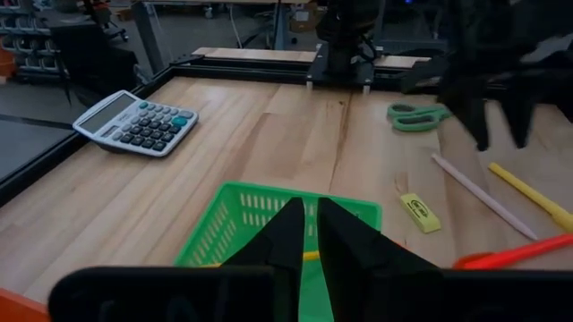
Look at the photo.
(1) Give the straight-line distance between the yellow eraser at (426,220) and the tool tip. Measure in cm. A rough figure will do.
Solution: 24 centimeters in a straight line.
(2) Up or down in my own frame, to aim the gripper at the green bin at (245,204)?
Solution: In the gripper's frame, the vertical direction toward the green bin at (245,204) is down.
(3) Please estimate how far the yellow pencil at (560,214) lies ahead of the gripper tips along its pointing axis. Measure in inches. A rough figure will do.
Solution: 6 inches along the approach axis.
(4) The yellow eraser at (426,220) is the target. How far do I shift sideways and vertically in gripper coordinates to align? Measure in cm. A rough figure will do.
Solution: It's 13 centimeters to the right and 10 centimeters down in the gripper's frame.
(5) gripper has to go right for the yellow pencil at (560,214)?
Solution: Yes.
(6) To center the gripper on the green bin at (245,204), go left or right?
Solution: For the green bin at (245,204), it's left.
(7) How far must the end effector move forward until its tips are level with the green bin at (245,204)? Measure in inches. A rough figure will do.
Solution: 6 inches.
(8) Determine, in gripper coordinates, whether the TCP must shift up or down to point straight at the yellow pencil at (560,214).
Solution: To aim directly at the yellow pencil at (560,214), the end effector must shift, in its own frame, down.
